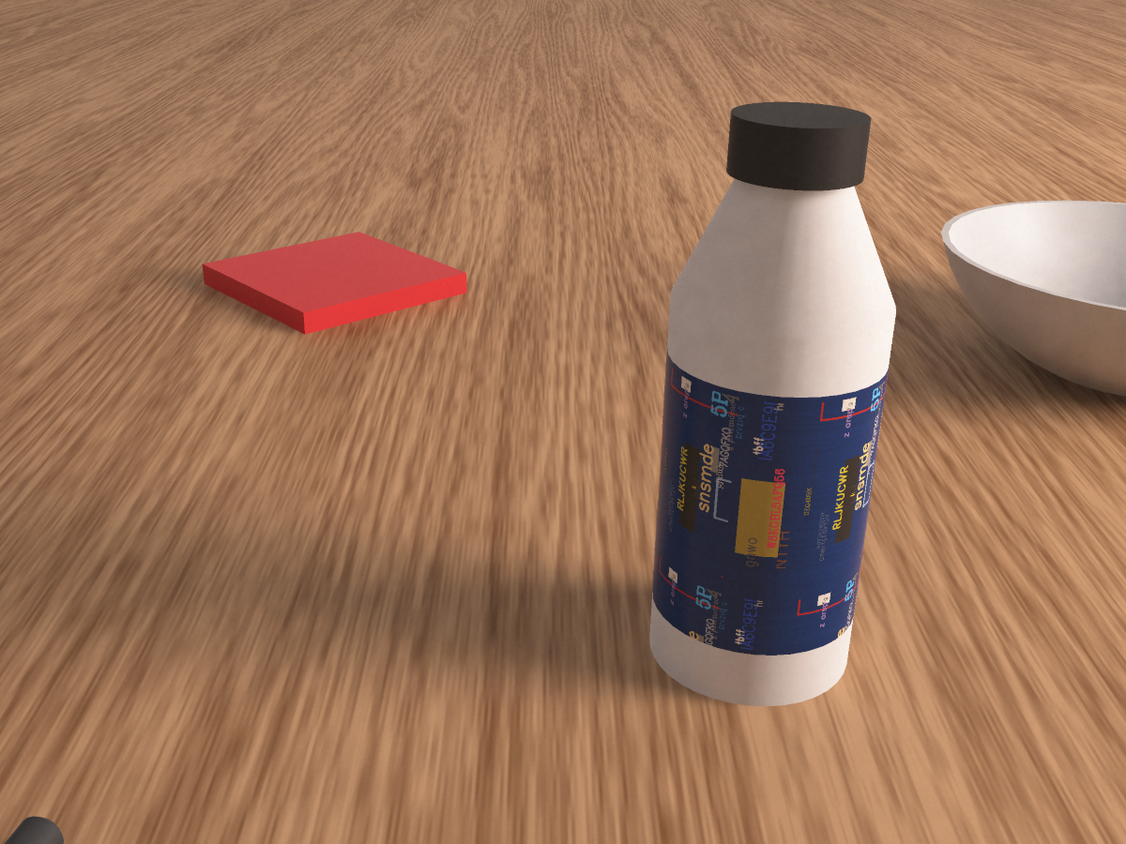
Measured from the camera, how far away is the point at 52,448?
424mm

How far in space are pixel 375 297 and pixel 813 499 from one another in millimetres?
309

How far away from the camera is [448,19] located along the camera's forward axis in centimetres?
152.9

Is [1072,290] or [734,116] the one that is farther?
[1072,290]

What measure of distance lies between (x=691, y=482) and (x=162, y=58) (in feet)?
3.493

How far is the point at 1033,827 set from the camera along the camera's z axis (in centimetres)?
26.8

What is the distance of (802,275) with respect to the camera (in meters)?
0.264

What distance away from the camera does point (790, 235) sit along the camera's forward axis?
0.264 metres

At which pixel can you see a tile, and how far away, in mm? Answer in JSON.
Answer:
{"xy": [333, 280], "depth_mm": 564}

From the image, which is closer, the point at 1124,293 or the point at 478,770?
the point at 478,770

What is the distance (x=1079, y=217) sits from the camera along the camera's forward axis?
57.0 centimetres

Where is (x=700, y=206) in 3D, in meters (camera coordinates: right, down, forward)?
(0.081, -0.127, 0.736)

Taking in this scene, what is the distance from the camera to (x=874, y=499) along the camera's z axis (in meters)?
0.404

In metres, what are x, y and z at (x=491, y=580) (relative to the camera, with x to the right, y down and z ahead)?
(-0.020, 0.045, 0.353)

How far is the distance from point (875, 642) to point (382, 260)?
0.342 meters

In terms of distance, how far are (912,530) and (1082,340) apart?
0.122 m

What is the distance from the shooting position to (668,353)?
29.1 centimetres

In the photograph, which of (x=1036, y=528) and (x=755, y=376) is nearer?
(x=755, y=376)
